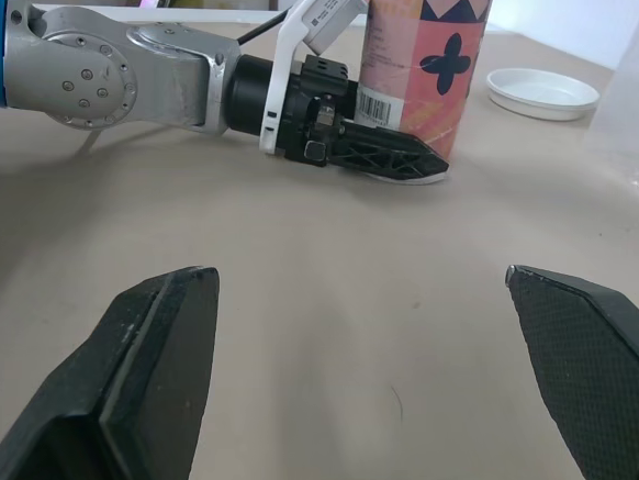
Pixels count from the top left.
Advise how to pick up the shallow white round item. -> pinch it gently by its rim
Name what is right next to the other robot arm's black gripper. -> a pink and red patterned canister
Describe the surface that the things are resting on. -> a plain beige tabletop
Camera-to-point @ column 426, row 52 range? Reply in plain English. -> It's about 227 mm away.
